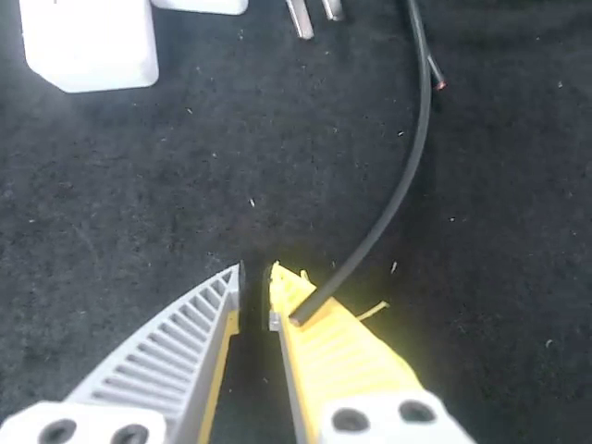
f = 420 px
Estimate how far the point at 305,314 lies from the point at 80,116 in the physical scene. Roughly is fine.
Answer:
3 inches
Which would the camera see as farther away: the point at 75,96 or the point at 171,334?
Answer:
the point at 75,96
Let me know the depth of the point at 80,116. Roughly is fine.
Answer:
5 inches
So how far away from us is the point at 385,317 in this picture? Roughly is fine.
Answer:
5 inches
